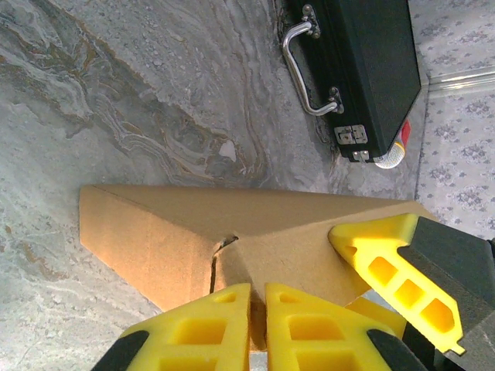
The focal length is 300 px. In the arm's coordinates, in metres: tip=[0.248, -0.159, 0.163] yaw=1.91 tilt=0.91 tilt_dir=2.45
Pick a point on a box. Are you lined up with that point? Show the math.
Box: at (181, 243)
Going straight down, the gripper lands at: (180, 271)
Error right in the picture ≈ -0.002 m
Error up in the picture ≈ 0.012 m
Picture right, in the arm's axes = (cos(yaw), sin(yaw)) = (cos(1.91), sin(1.91)) = (-0.333, 0.943)
Picture up, in the arm's axes = (-sin(yaw), cos(yaw)) = (-0.943, -0.333)
Move = error right × picture right + error up × picture up = -0.002 × (-0.333, 0.943) + 0.012 × (-0.943, -0.333) = (-0.011, -0.006) m
Target = tip + move = (0.248, -0.159) + (-0.011, -0.006) = (0.237, -0.165) m
Distance to move = √((-0.011)² + (-0.006)²) = 0.013 m
Lined up (within 0.02 m)? 0.013 < 0.02, so yes
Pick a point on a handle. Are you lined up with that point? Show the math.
Handle: at (305, 27)
Going straight down, the gripper lands at: (180, 271)
Error right in the picture ≈ 0.207 m
Error up in the picture ≈ 0.195 m
Picture right, in the arm's axes = (cos(yaw), sin(yaw)) = (cos(1.91), sin(1.91)) = (-0.333, 0.943)
Picture up, in the arm's axes = (-sin(yaw), cos(yaw)) = (-0.943, -0.333)
Move = error right × picture right + error up × picture up = 0.207 × (-0.333, 0.943) + 0.195 × (-0.943, -0.333) = (-0.253, 0.130) m
Target = tip + move = (0.248, -0.159) + (-0.253, 0.130) = (-0.005, -0.029) m
Distance to move = √((-0.253)² + 0.130²) = 0.284 m
Lined up (within 0.02 m)? 0.284 ≥ 0.02, so no
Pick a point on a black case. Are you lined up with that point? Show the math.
Black case: at (363, 53)
Going straight down, the gripper lands at: (180, 271)
Error right in the picture ≈ 0.270 m
Error up in the picture ≈ 0.176 m
Picture right, in the arm's axes = (cos(yaw), sin(yaw)) = (cos(1.91), sin(1.91)) = (-0.333, 0.943)
Picture up, in the arm's axes = (-sin(yaw), cos(yaw)) = (-0.943, -0.333)
Move = error right × picture right + error up × picture up = 0.270 × (-0.333, 0.943) + 0.176 × (-0.943, -0.333) = (-0.256, 0.196) m
Target = tip + move = (0.248, -0.159) + (-0.256, 0.196) = (-0.008, 0.037) m
Distance to move = √((-0.256)² + 0.196²) = 0.322 m
Lined up (within 0.02 m)? 0.322 ≥ 0.02, so no
